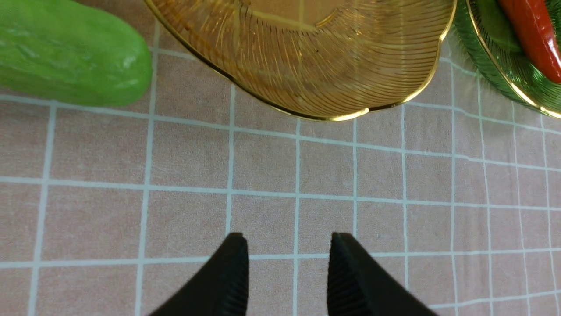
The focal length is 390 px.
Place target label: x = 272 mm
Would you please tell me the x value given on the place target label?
The place target label gives an x value of 272 mm.
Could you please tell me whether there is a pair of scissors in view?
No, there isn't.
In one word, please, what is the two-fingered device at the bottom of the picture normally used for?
Grasping
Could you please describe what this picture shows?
A dark two-fingered gripper points toward a brownish cloth with a pale blue grid, on which there are an amber glass-like dish, a green rounded object at the left, and a green dish holding something red at the upper right.
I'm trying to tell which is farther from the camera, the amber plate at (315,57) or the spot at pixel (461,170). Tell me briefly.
That's the spot at pixel (461,170).
